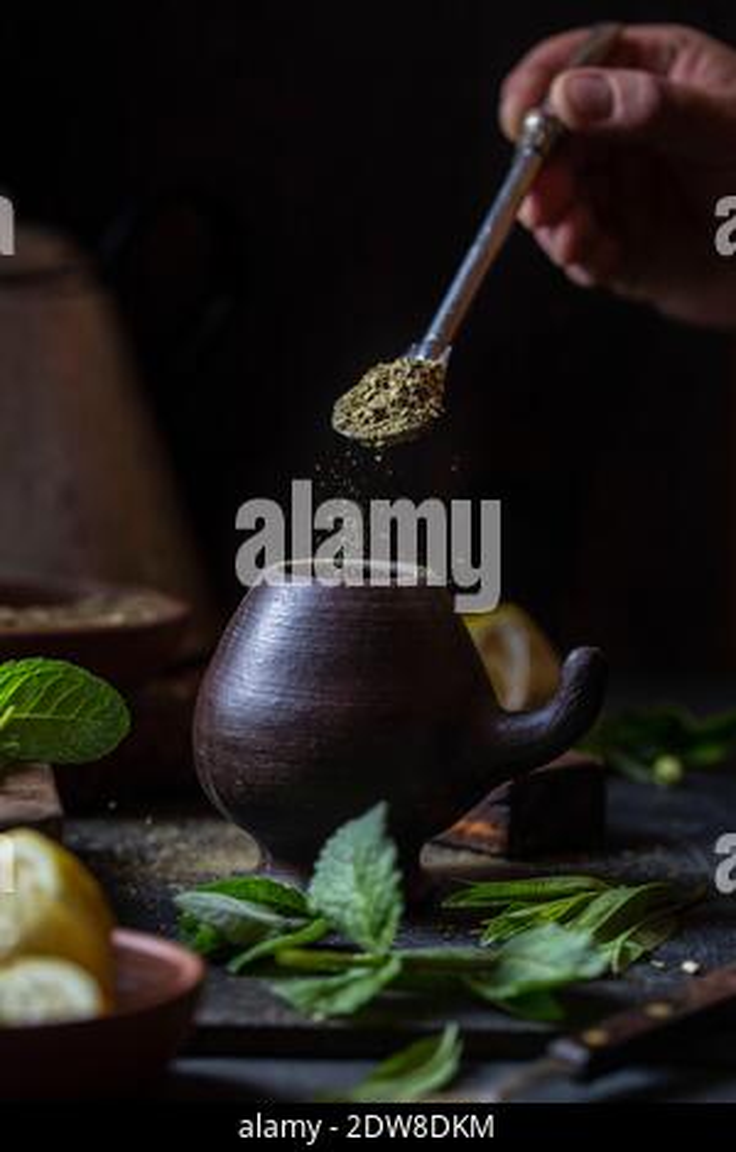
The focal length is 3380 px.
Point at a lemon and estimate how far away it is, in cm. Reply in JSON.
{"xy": [516, 655], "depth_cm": 126.8}
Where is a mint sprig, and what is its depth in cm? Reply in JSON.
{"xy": [359, 883], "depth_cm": 88.6}
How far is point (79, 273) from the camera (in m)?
1.484
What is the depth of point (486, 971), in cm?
89.1
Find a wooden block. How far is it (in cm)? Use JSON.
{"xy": [538, 812], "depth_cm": 108.5}
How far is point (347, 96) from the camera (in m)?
1.570
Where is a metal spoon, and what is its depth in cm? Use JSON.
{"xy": [467, 270], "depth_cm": 108.5}
